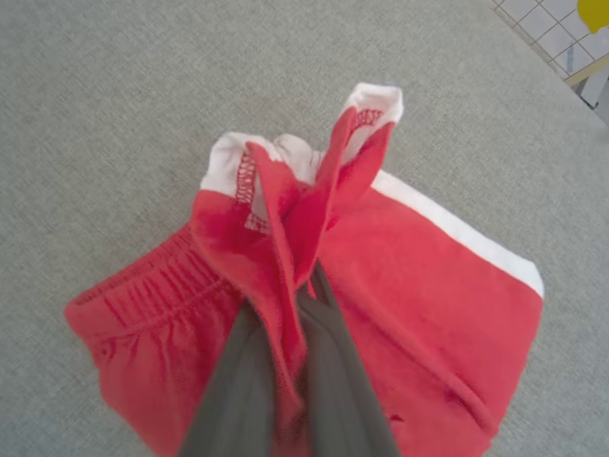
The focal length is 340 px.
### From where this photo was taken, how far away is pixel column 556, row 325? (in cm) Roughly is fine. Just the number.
20

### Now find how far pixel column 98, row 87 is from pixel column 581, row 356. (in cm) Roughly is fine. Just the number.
30

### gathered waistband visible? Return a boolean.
True

